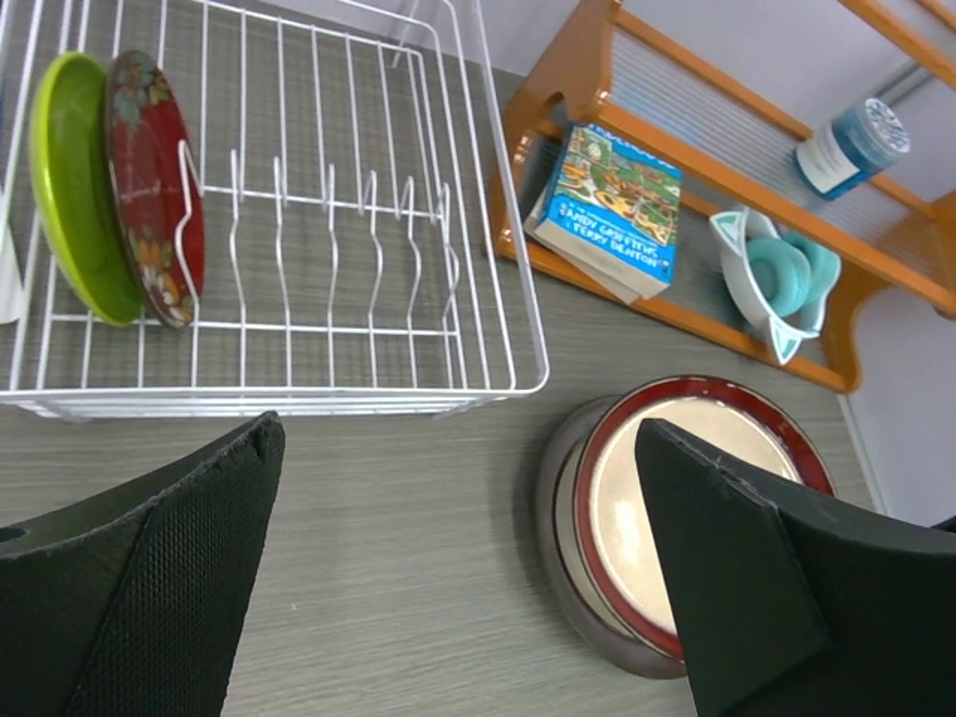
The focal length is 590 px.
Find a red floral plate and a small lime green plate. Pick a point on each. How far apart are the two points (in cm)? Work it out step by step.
Red floral plate: pixel (144, 120), depth ≈ 33.9 cm
Small lime green plate: pixel (67, 153), depth ≈ 28.0 cm
Difference across the image ≈ 4.1 cm
Depth difference = 33.9 − 28.0 = 5.9 cm
Total distance = √(difference across the image² + depth difference²) = √(4.1² + 5.9²) = 7.2 cm
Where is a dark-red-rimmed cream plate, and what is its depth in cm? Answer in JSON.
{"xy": [605, 541], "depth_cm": 41.8}
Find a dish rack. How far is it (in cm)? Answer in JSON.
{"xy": [360, 295], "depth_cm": 47.0}
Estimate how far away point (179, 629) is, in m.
0.095
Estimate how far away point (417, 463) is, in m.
0.439
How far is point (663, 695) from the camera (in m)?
0.456
